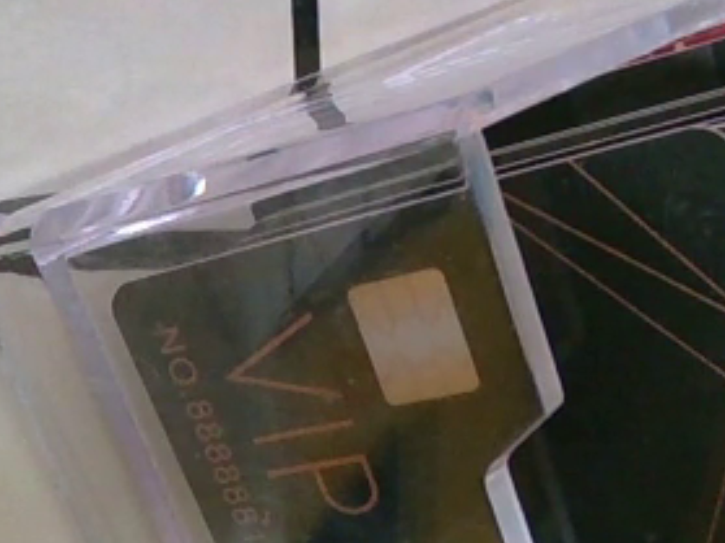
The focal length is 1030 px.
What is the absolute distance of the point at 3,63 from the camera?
0.10 m

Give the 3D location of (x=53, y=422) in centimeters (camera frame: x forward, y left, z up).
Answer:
(9.7, 2.9, -1.4)

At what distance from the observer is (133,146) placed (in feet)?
0.34

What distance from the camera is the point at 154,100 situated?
0.352 ft

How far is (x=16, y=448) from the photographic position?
9.5 centimetres

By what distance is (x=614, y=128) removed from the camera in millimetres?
80

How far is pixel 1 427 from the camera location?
9.4cm

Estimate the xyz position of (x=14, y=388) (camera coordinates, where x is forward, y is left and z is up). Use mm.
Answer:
(95, 32, -11)

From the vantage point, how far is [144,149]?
0.11 meters

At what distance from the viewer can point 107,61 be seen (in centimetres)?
10.4

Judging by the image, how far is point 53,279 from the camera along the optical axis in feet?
0.32

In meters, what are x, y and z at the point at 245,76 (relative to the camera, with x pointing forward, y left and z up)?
(0.115, 0.013, 0.021)
